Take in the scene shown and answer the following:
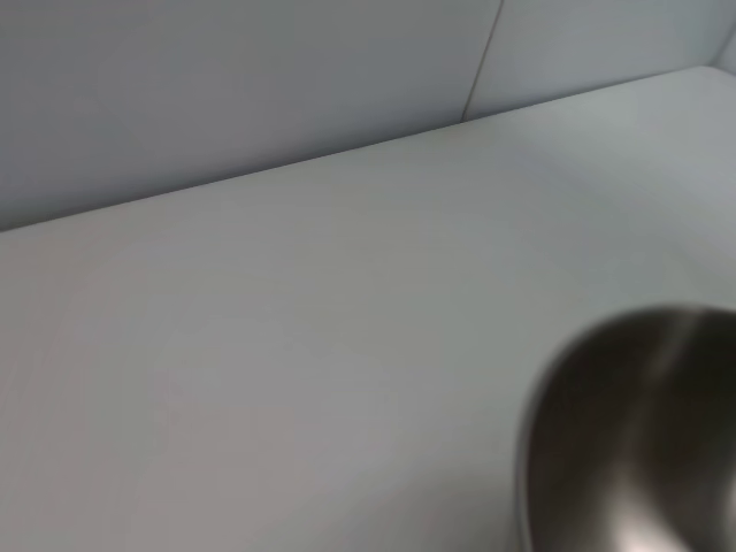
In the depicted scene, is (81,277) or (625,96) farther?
(625,96)

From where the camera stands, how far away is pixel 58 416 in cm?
28.3

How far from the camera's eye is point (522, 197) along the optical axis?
482mm

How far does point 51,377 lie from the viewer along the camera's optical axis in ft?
0.97

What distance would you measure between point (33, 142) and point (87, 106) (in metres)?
0.03

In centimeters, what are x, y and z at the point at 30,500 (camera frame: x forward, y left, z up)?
(25.5, 11.9, -8.0)

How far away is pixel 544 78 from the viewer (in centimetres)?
59.2

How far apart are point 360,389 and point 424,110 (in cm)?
27.0

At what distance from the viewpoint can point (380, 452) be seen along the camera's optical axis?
0.984 ft

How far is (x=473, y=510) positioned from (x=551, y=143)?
0.35 m

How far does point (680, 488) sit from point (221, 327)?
0.708 feet

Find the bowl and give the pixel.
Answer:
(643, 449)

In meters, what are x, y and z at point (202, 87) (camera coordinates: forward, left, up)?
(0.394, 0.088, 0.107)

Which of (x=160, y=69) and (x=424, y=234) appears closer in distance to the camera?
(x=160, y=69)

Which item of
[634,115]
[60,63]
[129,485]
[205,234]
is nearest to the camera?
[129,485]

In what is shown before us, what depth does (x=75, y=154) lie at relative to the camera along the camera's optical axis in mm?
375

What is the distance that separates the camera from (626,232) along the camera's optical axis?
47.4cm

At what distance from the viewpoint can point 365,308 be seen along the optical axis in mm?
365
